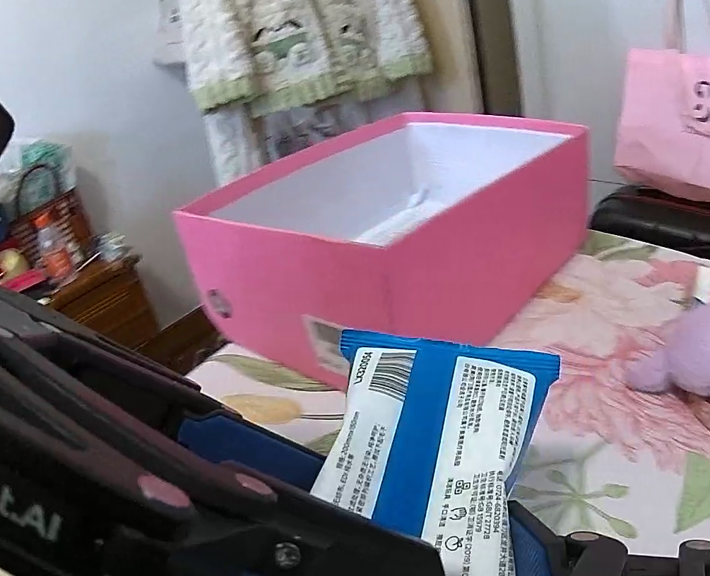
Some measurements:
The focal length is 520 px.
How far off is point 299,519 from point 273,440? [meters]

Close to 0.079 m.

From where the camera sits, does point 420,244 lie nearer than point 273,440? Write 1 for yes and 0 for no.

0

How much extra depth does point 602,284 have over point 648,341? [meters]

0.070 m farther.

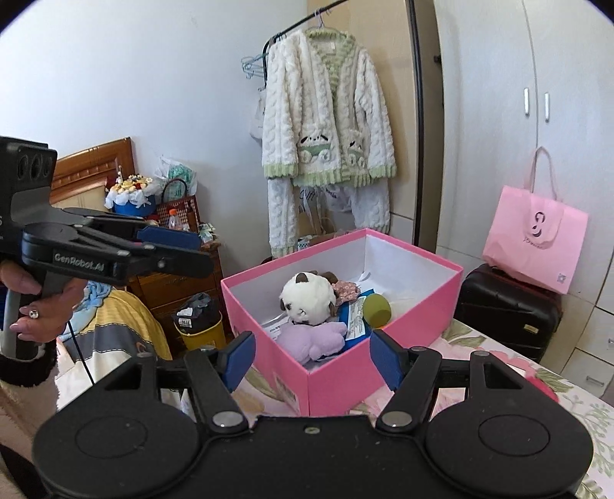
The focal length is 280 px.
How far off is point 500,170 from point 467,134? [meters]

Close to 0.169 m.

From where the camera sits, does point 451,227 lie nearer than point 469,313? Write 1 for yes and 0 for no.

0

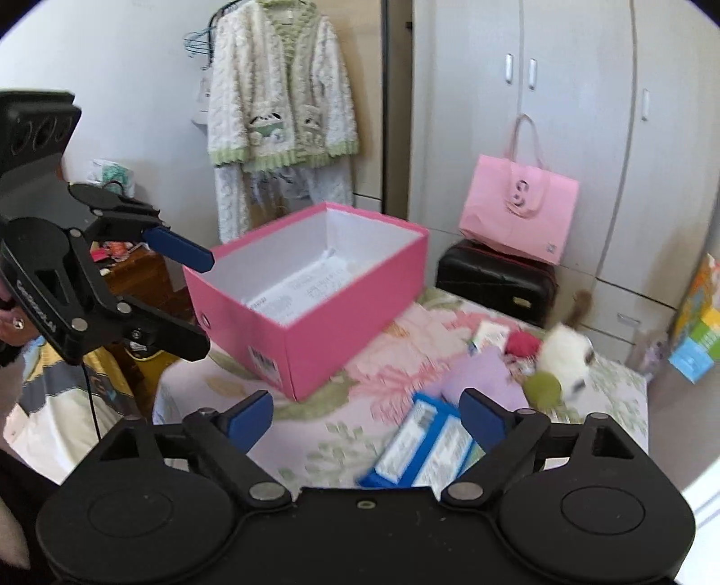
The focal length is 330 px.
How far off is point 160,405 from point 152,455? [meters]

Close to 0.372 m.

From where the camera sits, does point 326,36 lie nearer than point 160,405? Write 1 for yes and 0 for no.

0

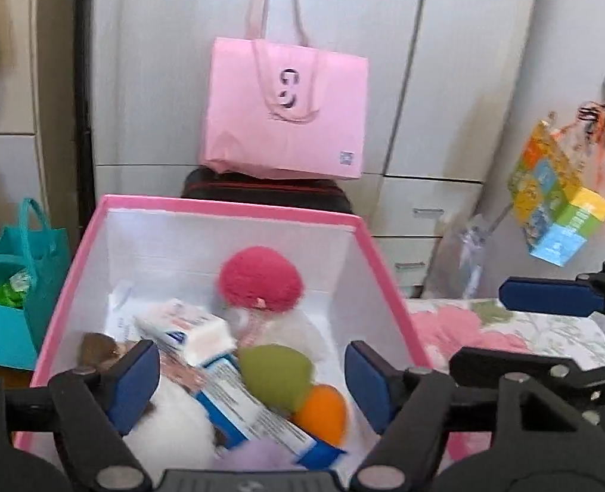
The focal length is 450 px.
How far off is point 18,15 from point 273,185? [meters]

Close to 0.710 m.

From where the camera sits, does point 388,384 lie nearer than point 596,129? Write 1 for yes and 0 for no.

1

